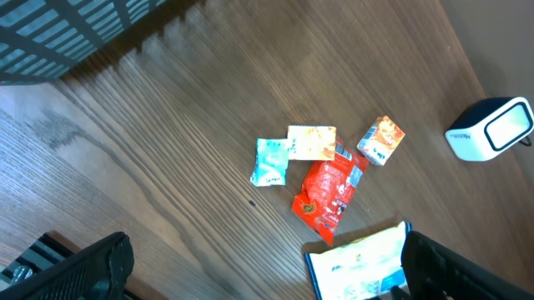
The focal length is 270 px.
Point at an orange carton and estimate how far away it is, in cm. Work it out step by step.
Pixel: (379, 142)
Edge pixels: (367, 158), (394, 123)
Size in the image = √((394 - 367)² + (158 - 123)²) = 44 px
Real size ≈ 7.6 cm
Depth = focal length × real size / size in the image = 270 × 7.6 / 44 = 46.6 cm
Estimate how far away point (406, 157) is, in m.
0.528
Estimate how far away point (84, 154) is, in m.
0.349
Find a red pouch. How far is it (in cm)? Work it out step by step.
Pixel: (321, 201)
Edge pixels: (310, 227), (346, 149)
Size in the image = √((346 - 310)² + (227 - 149)²) = 86 px
Real size ≈ 13.8 cm
Depth = focal length × real size / size in the image = 270 × 13.8 / 86 = 43.3 cm
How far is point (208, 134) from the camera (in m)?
0.397
